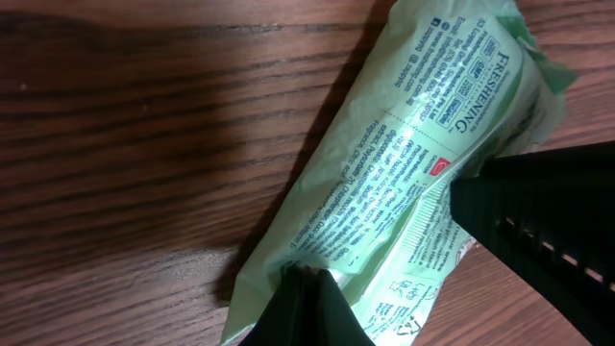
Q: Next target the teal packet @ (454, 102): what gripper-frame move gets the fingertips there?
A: Right by 3.5 cm, up by 5.5 cm, forward by 0.2 cm.
